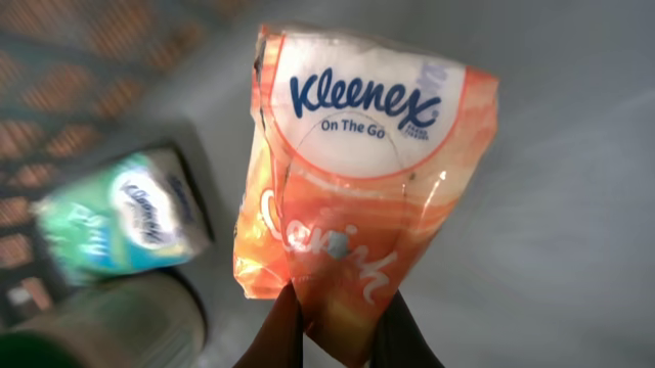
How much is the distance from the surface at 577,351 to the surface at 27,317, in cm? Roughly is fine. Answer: 27 cm
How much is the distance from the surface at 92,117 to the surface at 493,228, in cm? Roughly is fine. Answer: 19 cm
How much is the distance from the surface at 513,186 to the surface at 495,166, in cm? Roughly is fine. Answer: 1 cm
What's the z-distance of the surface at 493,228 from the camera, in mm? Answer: 131 mm
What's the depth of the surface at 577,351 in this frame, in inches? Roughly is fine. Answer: 5 in
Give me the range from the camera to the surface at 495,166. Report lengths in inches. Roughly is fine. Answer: 5 in
